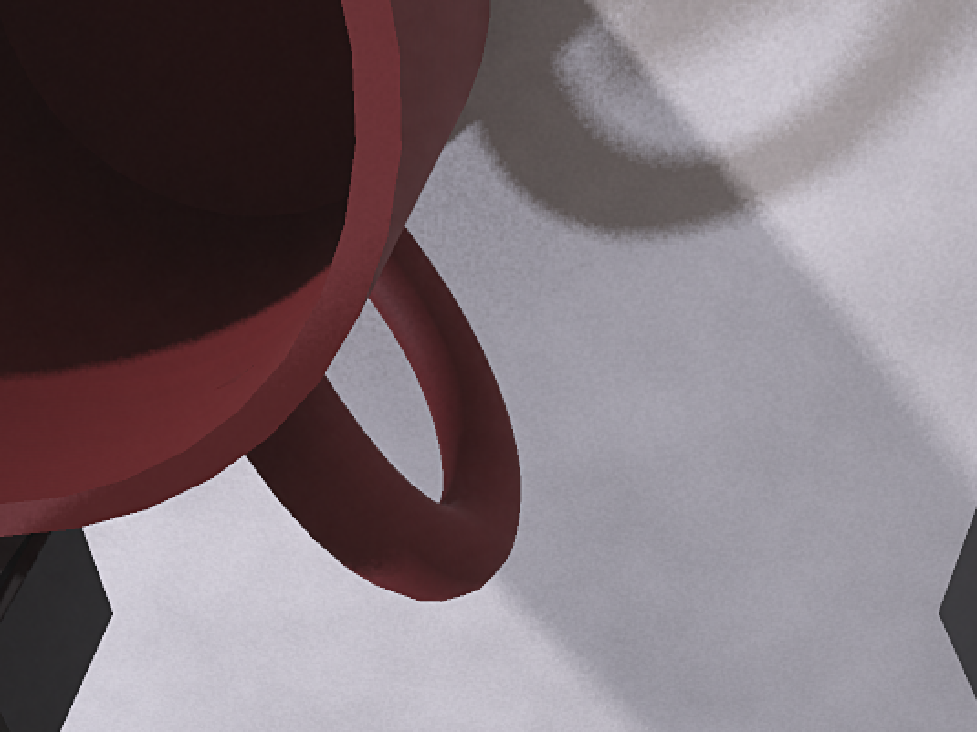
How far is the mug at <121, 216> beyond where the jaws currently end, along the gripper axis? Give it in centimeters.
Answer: Something like 4.9 cm.
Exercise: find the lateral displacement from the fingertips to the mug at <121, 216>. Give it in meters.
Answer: About 0.056 m to the left.
